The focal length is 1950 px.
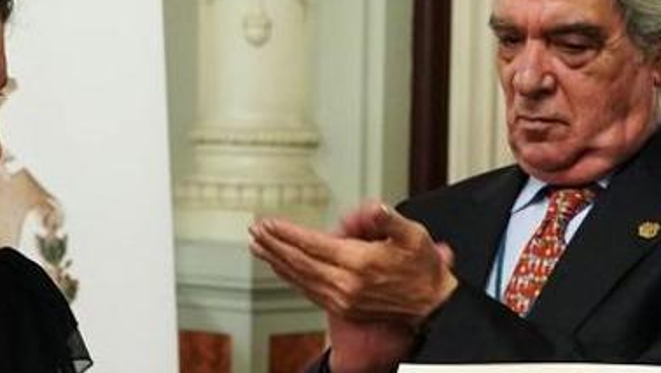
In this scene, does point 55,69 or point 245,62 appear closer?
point 55,69

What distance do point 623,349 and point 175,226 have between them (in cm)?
372

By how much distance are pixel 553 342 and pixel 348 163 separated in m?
3.65

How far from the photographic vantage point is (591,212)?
2.72 metres

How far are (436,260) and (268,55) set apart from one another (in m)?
3.59

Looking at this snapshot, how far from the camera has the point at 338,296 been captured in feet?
8.18

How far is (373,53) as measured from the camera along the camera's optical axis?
6.10 meters

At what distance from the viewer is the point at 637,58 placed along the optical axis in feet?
9.20

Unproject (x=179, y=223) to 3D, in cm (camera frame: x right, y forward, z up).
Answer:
(-48, 616, -12)

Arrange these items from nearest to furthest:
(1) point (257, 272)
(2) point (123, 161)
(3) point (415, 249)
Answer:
(3) point (415, 249) < (2) point (123, 161) < (1) point (257, 272)

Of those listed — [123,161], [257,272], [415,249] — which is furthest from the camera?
[257,272]

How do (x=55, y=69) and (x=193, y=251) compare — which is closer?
(x=55, y=69)

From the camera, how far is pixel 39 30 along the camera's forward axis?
11.9 ft

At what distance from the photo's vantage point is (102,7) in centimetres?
360

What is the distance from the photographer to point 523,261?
2.78 m

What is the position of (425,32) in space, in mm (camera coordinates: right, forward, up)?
(297, 6090, 479)

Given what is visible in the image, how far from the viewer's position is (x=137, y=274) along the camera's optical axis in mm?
3624

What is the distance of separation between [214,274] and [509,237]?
3.19 meters

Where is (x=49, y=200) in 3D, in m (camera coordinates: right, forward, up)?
(-0.53, 3.65, -0.03)

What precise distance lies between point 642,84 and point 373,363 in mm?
593

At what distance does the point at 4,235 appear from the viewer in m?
3.66

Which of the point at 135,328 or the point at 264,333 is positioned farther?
the point at 264,333

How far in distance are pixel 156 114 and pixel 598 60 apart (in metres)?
1.08
